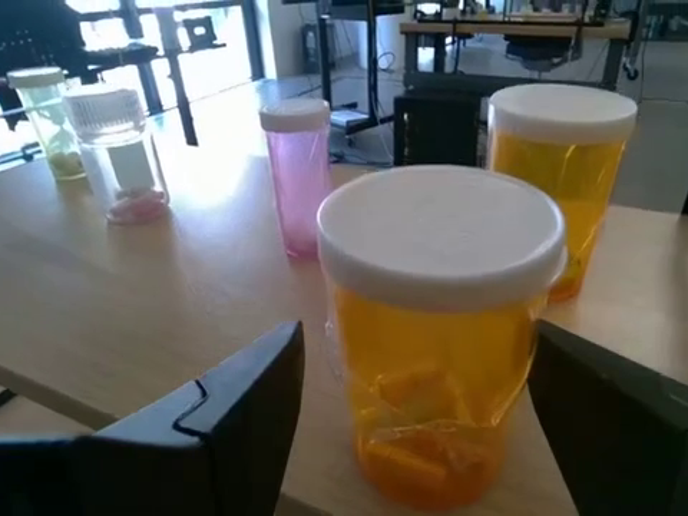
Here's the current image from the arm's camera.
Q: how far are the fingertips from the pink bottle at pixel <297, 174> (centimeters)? 9.4 cm
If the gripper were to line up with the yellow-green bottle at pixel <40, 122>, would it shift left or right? Left
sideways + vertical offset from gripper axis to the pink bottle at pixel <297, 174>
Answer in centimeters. Left: 4.1 cm and up: 2.4 cm
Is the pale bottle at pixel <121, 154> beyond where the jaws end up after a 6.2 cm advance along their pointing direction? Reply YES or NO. YES
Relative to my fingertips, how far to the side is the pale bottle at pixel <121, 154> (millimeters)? Left: 132 mm
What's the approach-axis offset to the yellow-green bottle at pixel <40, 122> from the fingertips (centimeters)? 18.1 cm
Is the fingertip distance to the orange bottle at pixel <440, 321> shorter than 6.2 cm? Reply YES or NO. YES
